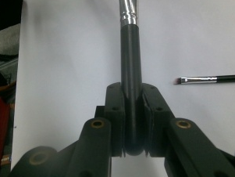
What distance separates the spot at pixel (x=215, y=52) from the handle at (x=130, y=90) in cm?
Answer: Approx. 13.6 cm
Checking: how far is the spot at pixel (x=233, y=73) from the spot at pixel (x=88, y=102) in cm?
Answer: Approx. 14.3 cm
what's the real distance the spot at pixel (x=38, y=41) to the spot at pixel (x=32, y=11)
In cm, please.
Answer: Approx. 9.5 cm
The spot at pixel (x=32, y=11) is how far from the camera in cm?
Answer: Approx. 30.6 cm
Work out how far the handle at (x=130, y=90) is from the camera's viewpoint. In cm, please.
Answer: Approx. 8.6 cm
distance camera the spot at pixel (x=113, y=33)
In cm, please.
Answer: Approx. 22.7 cm
